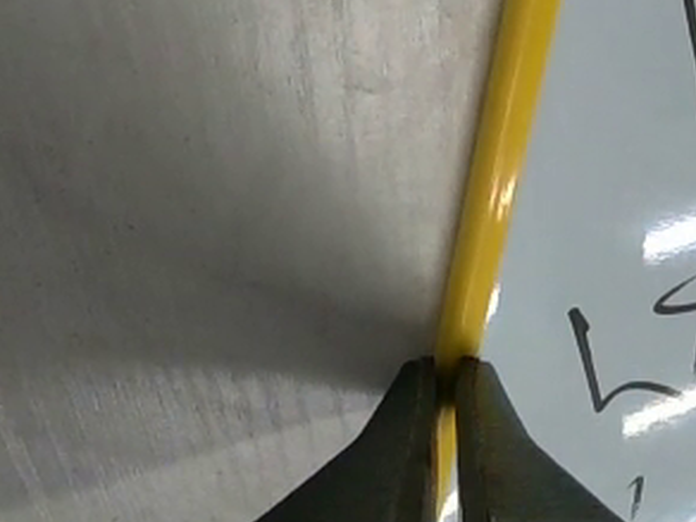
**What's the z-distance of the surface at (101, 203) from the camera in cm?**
12 centimeters

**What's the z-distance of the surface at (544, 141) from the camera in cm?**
13 centimeters

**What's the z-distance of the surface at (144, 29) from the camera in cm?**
11 centimeters

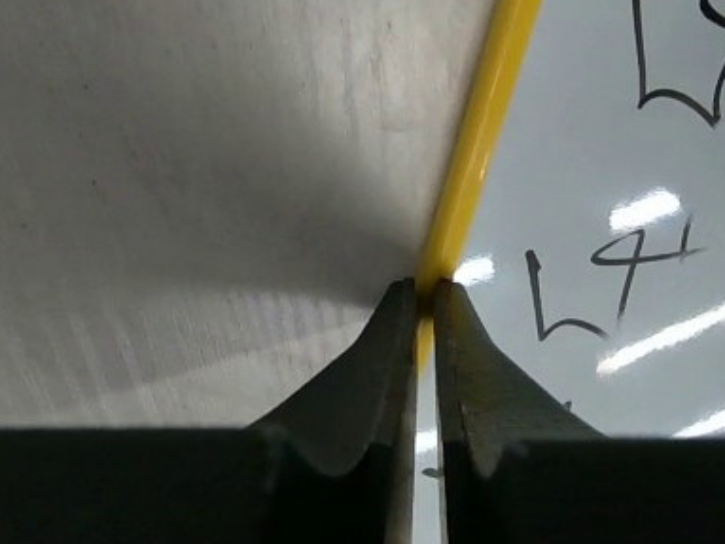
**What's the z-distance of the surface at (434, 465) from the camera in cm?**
19 centimeters

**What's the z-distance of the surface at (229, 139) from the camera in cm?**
12 centimeters

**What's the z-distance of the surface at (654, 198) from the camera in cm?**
15 centimeters

